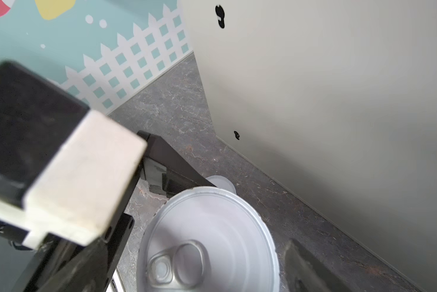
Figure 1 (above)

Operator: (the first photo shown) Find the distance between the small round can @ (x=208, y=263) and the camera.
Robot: 8.8 cm.
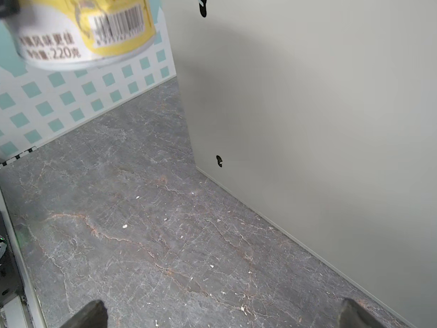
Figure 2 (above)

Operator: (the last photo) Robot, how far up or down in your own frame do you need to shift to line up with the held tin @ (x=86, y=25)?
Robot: Up 9.7 cm.
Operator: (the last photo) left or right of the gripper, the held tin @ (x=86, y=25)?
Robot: Left.
